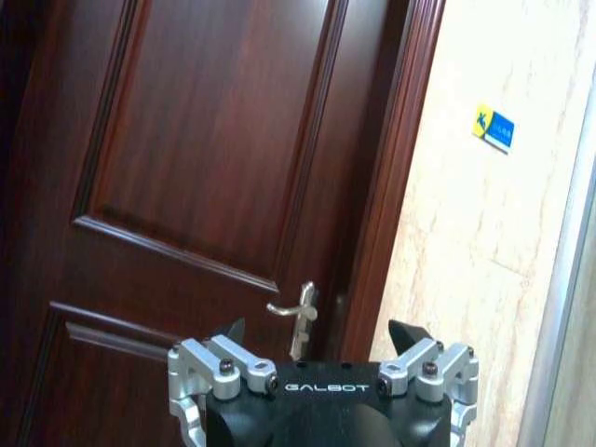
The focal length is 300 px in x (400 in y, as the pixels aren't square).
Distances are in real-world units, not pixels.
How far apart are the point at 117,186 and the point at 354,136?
523mm

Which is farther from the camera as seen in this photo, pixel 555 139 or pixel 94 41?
pixel 555 139

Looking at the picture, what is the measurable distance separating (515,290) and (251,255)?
660 millimetres

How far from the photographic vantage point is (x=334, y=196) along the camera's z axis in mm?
733

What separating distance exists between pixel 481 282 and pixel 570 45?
0.53 m

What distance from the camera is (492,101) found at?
29.32 inches

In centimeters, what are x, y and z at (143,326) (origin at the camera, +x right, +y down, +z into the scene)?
(-32.4, 15.3, 62.8)

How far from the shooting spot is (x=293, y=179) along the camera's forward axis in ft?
2.33

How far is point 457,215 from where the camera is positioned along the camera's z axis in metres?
0.72

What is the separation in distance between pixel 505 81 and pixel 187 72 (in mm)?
751

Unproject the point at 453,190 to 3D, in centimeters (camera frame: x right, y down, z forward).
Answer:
(35.9, -6.4, 71.9)

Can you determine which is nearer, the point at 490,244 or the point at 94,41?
the point at 94,41

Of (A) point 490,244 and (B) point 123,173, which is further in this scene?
(A) point 490,244

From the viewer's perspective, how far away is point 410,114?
2.179ft

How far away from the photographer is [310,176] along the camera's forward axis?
2.358ft

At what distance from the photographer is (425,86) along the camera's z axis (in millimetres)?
669

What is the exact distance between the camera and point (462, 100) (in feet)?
2.37

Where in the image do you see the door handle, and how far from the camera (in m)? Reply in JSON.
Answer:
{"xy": [298, 309], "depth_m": 0.673}
